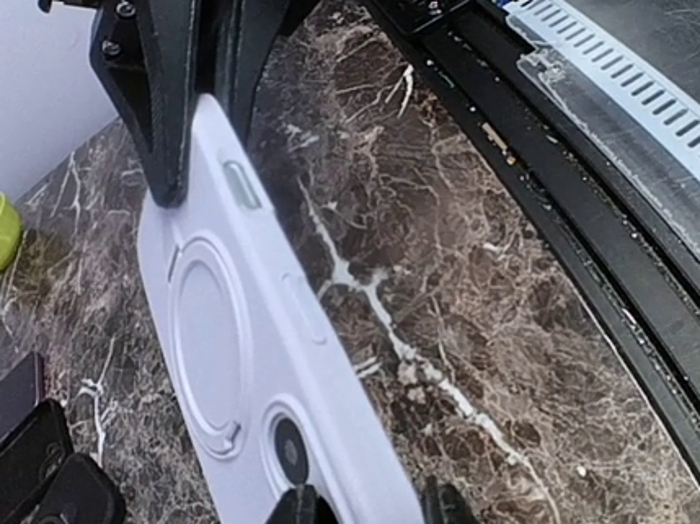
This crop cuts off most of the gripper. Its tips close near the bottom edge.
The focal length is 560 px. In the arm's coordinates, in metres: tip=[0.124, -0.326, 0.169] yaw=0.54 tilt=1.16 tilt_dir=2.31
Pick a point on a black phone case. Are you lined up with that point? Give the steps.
Black phone case: at (7, 488)
Spot straight below the gripper: (372, 508)
Offset right in the image ≈ -0.400 m
Offset up in the image ≈ 0.042 m
Image right, in the arm's axes = (cos(yaw), sin(yaw)) = (cos(0.54), sin(0.54)) = (0.858, 0.514)
Image up, in the arm's axes = (-sin(yaw), cos(yaw)) = (-0.514, 0.858)
Move = offset right * image right + offset up * image up = -0.400 * (0.858, 0.514) + 0.042 * (-0.514, 0.858) = (-0.365, -0.170) m
New position = tip + move = (0.124, -0.326) + (-0.365, -0.170) = (-0.241, -0.496) m
Length of the move = sqrt((-0.365)^2 + (-0.170)^2) = 0.403 m
Lined up (within 0.02 m)? 0.403 >= 0.02, so no
